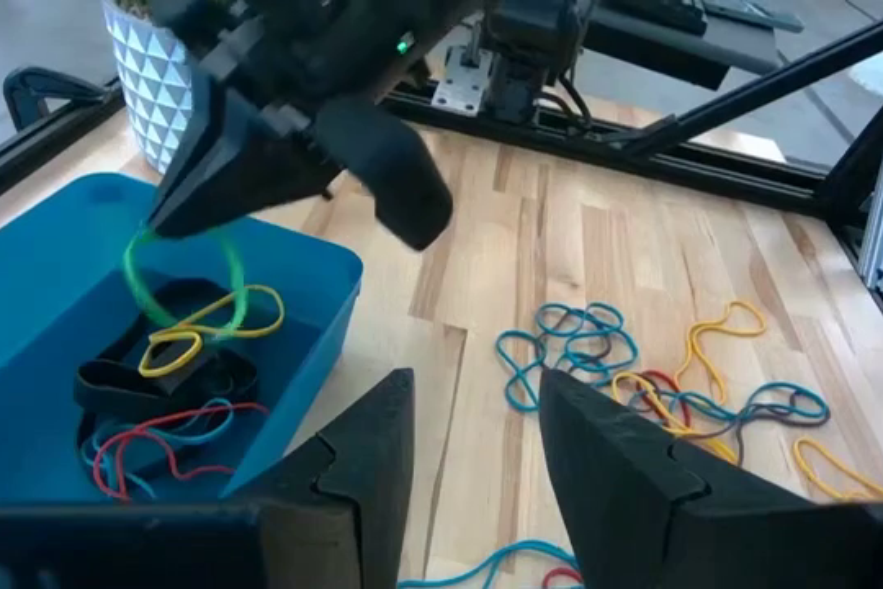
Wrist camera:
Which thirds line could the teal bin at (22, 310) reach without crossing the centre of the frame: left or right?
left
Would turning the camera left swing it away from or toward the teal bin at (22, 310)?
toward
